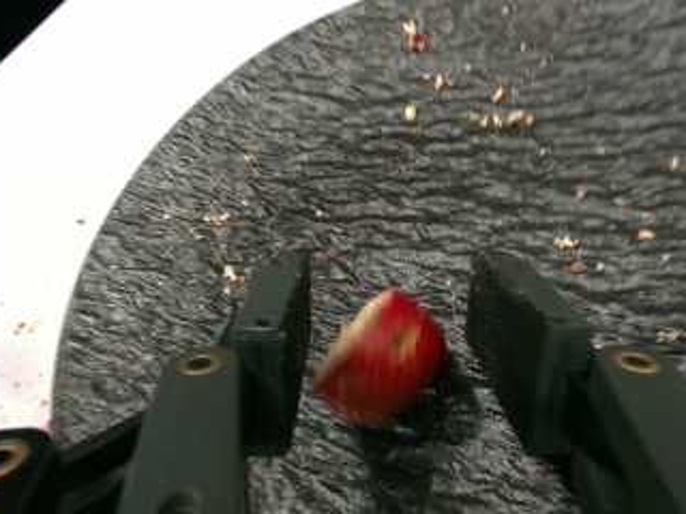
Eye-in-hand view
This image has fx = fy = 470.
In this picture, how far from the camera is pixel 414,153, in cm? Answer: The depth is 14.6 cm.
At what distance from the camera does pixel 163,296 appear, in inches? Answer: Approximately 6.1 in.
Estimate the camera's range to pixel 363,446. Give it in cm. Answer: That's 10.8 cm.
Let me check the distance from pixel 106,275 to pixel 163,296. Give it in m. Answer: Somewhere around 0.025 m.
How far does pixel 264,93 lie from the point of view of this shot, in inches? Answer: 7.1 in.
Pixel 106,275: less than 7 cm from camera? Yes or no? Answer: no
